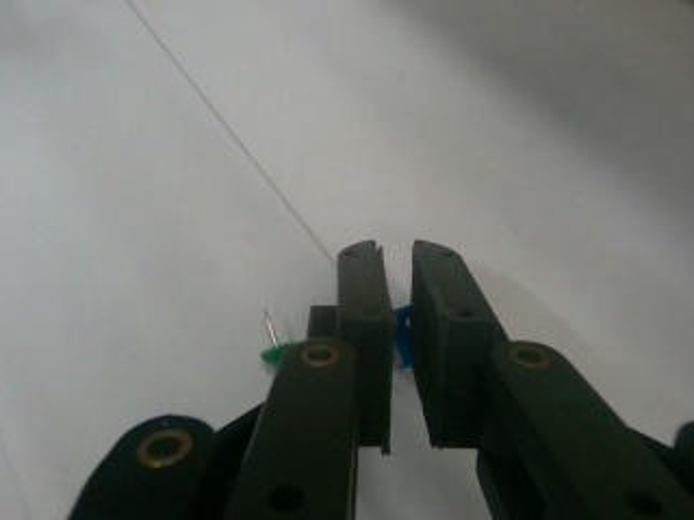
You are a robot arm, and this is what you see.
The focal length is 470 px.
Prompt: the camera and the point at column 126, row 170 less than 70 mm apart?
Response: No

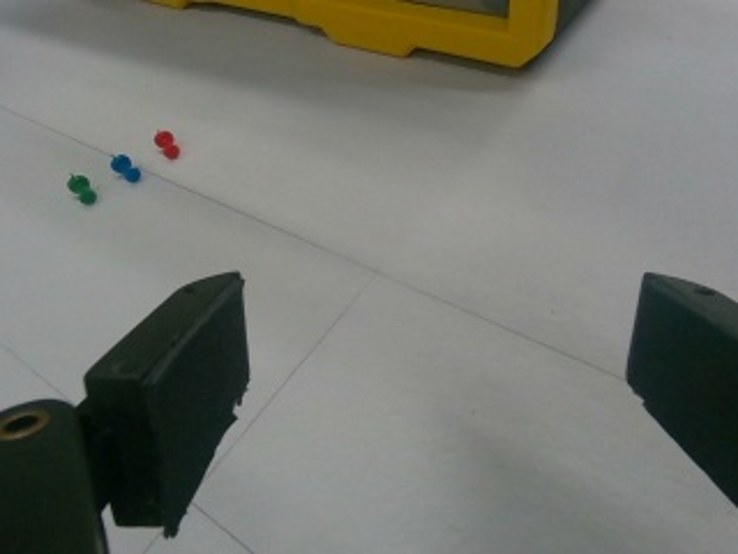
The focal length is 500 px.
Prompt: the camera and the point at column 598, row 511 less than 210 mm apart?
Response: Yes

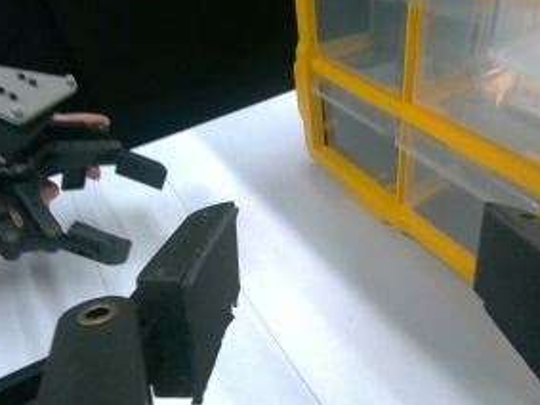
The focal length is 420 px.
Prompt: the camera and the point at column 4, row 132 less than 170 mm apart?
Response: No

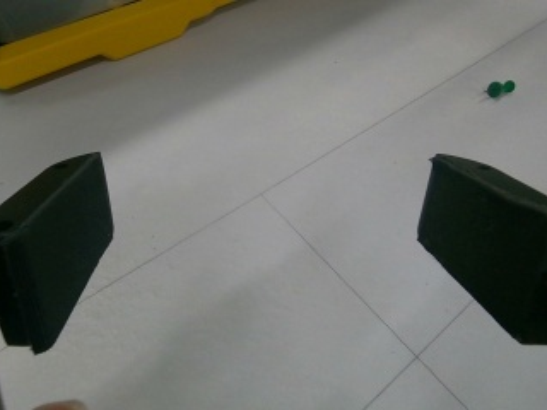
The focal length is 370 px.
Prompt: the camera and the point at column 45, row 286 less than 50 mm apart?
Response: No

